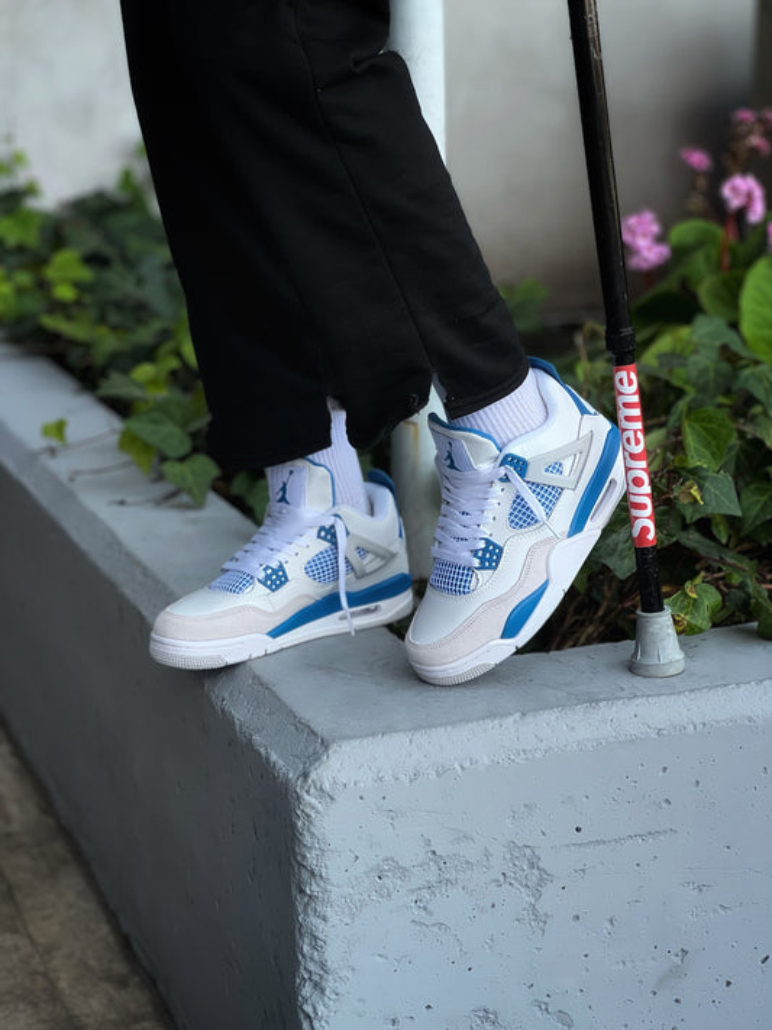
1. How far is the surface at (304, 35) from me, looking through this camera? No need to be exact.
1.7 meters.
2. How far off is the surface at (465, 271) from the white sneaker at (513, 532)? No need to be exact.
0.2 meters.
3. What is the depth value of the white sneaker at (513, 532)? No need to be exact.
1.8 meters.
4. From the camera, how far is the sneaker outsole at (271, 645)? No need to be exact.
1.9 meters.
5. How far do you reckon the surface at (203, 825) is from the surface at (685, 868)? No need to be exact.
0.4 meters.
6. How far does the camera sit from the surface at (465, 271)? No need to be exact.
1.8 meters.
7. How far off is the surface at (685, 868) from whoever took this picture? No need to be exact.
1.8 meters.
